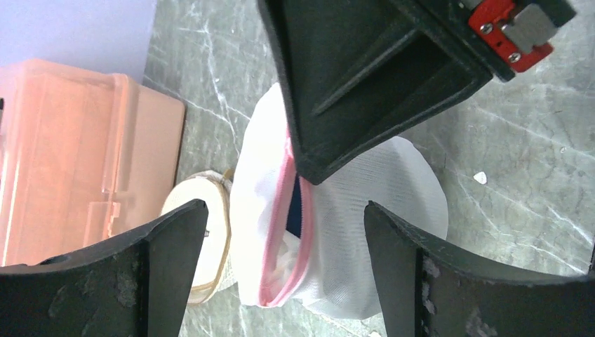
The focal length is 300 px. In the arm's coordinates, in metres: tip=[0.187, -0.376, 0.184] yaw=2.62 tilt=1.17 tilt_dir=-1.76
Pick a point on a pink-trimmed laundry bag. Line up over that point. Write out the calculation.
Pink-trimmed laundry bag: pixel (311, 268)
Going straight down, the gripper lands at: (284, 205)
Gap right in the image ≈ 0.006 m
Gap up in the image ≈ -0.030 m
Image right, in the arm's axes = (cos(yaw), sin(yaw)) = (cos(2.62), sin(2.62)) = (-0.867, 0.498)
Image up, in the arm's axes = (-sin(yaw), cos(yaw)) = (-0.498, -0.867)
Move = gap right · image right + gap up · image up = 0.006 · (-0.867, 0.498) + (-0.030) · (-0.498, -0.867) = (0.010, 0.029) m
Goal = tip + move = (0.187, -0.376) + (0.010, 0.029) = (0.197, -0.347) m
Length of the move = √(0.010² + 0.029²) = 0.031 m
Already lined up (within 0.02 m)? 0.031 ≥ 0.02, so no
